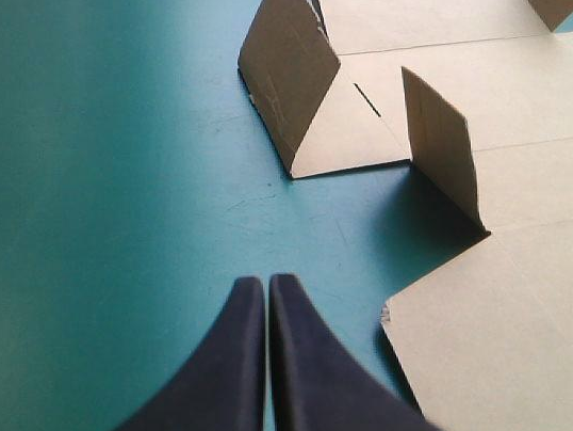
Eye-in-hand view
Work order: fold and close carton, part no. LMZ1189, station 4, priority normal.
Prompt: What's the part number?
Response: Part no. LMZ1189

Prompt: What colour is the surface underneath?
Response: The surface is dark teal.

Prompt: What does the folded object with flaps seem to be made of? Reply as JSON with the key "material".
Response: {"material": "cardboard"}

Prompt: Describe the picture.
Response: A partly folded piece with upright flaps lies on a smooth flat surface, with dark gripper fingers at the bottom edge.

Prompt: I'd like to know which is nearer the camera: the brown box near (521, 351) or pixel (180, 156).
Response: The brown box near (521, 351) sits closer.

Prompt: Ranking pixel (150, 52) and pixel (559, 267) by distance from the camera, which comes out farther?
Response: Pixel (150, 52) lies farther out.

